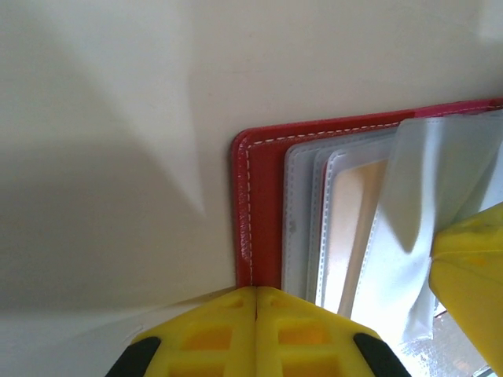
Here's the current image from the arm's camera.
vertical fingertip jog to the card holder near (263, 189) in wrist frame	0.037 m up
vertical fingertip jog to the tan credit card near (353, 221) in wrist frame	0.020 m up
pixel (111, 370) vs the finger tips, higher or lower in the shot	lower
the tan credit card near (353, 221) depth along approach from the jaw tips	0.014 m
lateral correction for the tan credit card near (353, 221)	right
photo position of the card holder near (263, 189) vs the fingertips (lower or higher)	higher
